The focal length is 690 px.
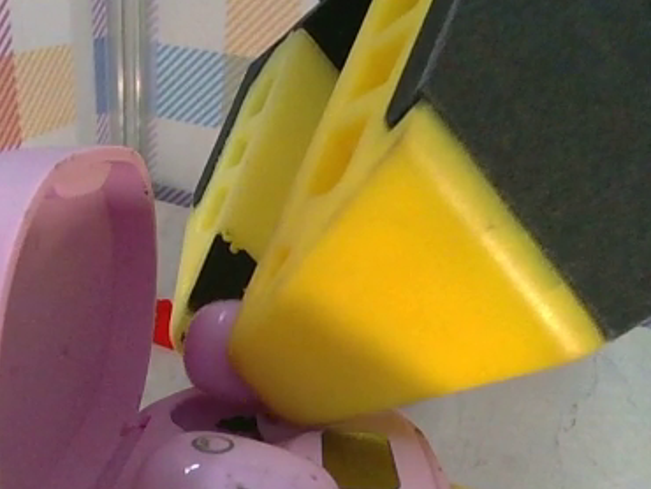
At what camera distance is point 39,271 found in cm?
6.6

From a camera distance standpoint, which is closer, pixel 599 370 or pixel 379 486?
pixel 379 486

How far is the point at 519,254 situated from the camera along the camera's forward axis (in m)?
0.07

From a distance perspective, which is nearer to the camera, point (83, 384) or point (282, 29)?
point (83, 384)

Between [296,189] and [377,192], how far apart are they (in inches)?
0.80

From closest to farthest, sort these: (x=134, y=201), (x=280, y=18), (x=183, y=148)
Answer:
(x=134, y=201)
(x=280, y=18)
(x=183, y=148)

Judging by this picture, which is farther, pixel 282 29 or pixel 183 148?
pixel 183 148

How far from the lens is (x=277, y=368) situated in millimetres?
80

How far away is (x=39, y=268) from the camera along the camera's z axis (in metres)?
0.07

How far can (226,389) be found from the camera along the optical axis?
0.277ft

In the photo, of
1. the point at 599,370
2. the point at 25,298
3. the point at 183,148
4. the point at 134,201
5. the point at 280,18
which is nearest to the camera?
the point at 25,298

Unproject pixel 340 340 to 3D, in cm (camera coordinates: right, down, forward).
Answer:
(0.2, 1.1, 7.7)

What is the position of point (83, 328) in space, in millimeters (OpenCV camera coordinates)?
(-29, 10, 79)

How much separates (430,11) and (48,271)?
0.05 m

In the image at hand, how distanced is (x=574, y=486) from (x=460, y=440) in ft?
0.24

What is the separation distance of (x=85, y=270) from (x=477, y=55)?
0.159 feet

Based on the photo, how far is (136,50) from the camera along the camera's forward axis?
79.7cm

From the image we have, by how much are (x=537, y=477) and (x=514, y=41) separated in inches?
16.73

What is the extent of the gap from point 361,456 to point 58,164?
0.05 m

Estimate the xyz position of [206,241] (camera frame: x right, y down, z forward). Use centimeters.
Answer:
(-2.0, 0.0, 11.4)

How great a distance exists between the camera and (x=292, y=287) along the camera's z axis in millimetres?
75

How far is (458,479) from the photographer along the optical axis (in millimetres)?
433

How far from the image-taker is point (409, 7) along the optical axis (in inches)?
3.47
